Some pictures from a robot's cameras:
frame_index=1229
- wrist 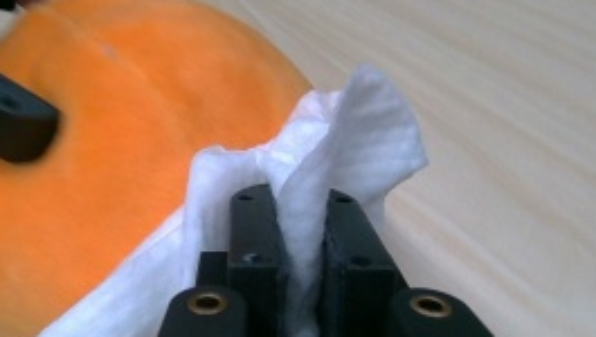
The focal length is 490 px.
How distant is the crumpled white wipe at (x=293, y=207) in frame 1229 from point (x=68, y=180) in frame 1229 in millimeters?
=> 60 mm
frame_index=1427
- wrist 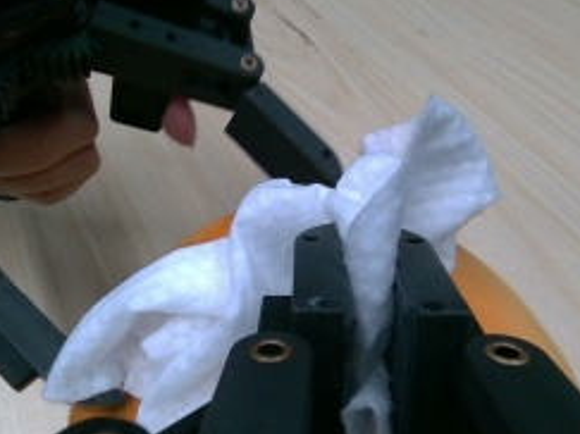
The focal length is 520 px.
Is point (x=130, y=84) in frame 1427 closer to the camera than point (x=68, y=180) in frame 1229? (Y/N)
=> N
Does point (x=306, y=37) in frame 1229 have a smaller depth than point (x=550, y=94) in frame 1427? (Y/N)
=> Y
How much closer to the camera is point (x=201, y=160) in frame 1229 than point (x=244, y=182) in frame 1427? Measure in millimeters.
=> 180 mm
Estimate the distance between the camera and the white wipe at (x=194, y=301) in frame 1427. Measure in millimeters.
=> 97 mm
